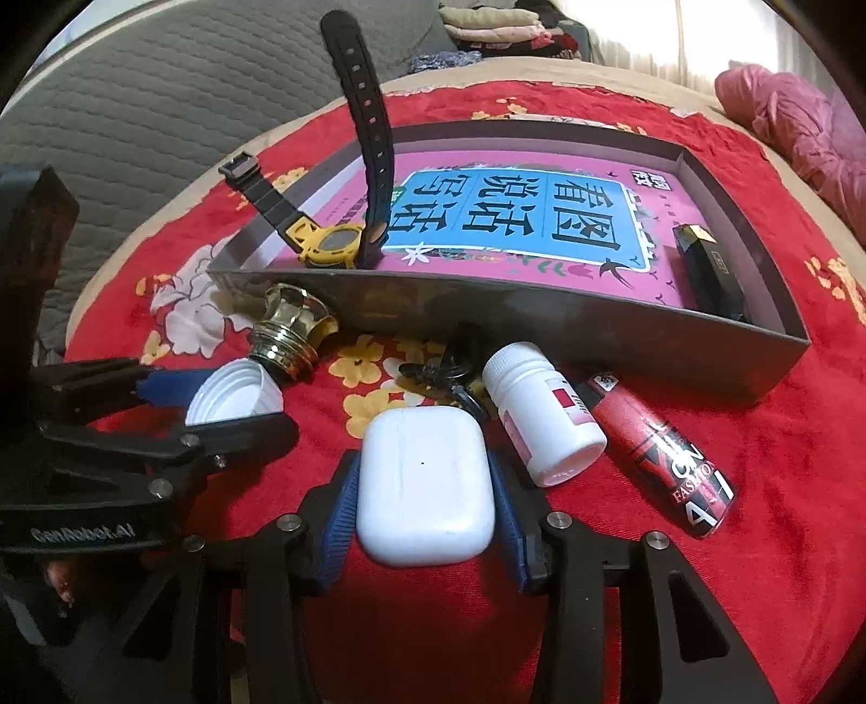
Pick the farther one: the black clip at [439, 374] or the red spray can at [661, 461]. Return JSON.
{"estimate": "black clip"}
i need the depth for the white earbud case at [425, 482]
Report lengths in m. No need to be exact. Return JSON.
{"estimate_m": 0.10}
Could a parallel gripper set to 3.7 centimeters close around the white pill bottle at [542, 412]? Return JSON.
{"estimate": true}
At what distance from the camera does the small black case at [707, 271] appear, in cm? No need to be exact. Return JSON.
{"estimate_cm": 10}
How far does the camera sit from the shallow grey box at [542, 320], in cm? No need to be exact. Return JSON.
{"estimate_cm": 11}
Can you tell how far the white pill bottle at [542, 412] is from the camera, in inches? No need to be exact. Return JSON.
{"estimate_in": 4}
